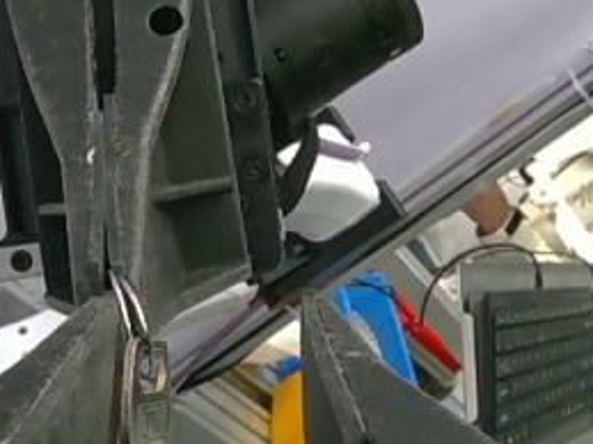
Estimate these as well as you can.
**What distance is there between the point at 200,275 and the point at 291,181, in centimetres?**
My estimate is 19.9 centimetres.

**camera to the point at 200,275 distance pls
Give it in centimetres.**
20.9 centimetres or so.

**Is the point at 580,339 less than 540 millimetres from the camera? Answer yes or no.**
No

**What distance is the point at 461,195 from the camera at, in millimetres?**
That's 798 millimetres.

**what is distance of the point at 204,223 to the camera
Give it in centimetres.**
That's 21.8 centimetres.

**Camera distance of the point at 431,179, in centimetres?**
Maybe 80.2 centimetres.

